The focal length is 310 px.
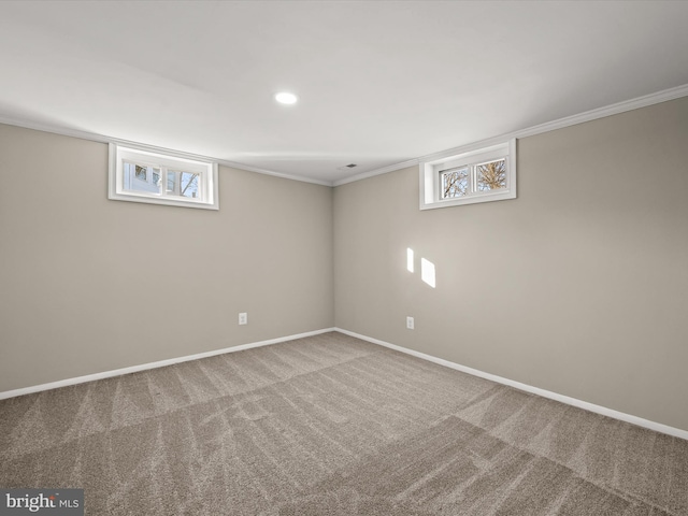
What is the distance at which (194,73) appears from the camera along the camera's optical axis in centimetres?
190

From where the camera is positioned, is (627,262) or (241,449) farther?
(627,262)

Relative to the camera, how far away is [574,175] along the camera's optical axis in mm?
2500

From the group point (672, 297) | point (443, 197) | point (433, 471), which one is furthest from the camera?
point (443, 197)

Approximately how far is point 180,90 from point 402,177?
99.2 inches

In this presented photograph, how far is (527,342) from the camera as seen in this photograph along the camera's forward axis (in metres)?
2.77

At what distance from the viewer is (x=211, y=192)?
3.67 metres

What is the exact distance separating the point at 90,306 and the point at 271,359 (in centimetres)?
180

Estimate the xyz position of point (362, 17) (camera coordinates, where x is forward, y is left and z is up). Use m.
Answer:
(1.46, -0.09, 1.12)

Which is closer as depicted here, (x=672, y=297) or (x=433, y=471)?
(x=433, y=471)

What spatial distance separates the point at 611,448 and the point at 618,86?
2.31 meters

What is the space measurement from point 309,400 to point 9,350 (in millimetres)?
2507

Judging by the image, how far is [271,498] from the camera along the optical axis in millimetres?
1538

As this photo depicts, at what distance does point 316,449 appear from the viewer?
192 cm

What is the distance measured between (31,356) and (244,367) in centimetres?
176

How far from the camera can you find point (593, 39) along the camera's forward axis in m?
1.59

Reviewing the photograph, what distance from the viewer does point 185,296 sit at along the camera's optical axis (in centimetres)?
347

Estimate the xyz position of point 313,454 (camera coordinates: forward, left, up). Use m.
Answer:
(1.88, 0.18, -1.18)

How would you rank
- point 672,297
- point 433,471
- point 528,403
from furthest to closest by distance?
point 528,403 > point 672,297 > point 433,471

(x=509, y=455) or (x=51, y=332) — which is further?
(x=51, y=332)

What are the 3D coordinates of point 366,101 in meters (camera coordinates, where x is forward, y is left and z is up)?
(2.28, -0.16, 1.14)

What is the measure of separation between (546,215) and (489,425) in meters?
1.74

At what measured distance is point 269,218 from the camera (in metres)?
4.13
